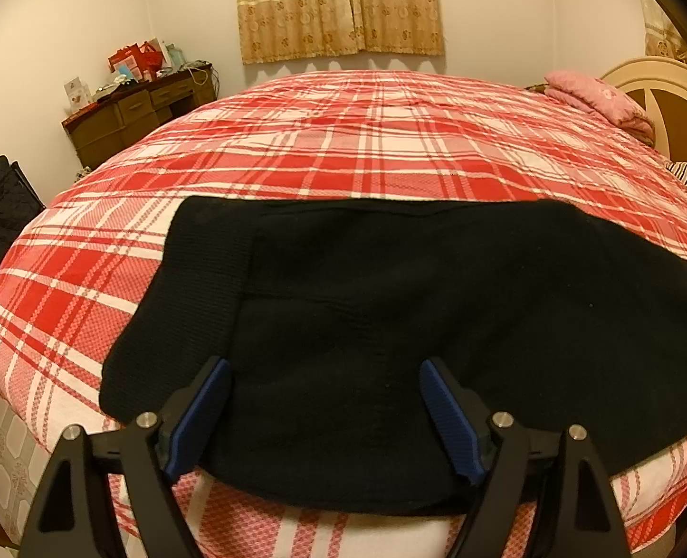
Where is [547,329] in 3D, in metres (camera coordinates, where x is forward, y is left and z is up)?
(0.108, -0.094, -0.022)

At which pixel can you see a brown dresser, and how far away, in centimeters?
(136, 112), 114.2 centimeters

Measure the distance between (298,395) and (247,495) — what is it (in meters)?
0.047

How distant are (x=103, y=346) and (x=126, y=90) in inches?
71.56

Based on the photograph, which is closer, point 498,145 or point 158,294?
point 158,294

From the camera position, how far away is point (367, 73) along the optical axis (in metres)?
0.914

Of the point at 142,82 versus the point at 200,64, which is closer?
the point at 142,82

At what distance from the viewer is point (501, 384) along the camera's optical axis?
0.325ft

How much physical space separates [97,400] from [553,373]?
0.205m

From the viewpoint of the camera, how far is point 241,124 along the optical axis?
0.361m

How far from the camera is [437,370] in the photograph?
0.316 ft

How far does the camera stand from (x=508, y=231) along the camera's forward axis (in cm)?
13.0

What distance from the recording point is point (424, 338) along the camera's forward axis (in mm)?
113

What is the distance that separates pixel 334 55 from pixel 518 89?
1329mm

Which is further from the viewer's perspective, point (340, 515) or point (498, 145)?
point (498, 145)

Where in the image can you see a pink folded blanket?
[597, 97]

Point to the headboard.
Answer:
[663, 97]

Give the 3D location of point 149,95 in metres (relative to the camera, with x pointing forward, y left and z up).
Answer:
(1.195, 1.142, 1.122)

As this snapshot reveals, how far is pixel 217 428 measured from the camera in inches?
3.49

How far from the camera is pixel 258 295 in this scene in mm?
124
